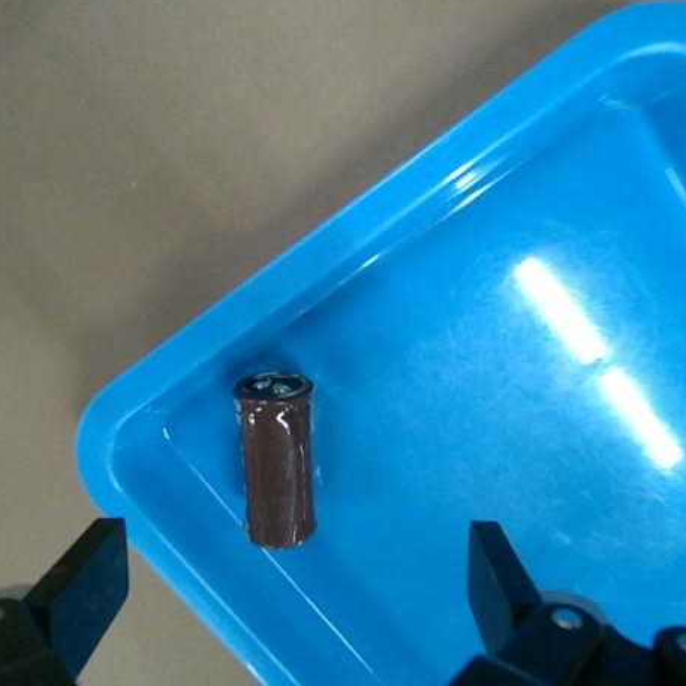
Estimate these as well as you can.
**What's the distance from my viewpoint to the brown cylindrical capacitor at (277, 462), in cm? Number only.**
20.8

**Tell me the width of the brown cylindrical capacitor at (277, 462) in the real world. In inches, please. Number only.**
1.0

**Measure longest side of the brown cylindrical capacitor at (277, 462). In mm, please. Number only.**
66

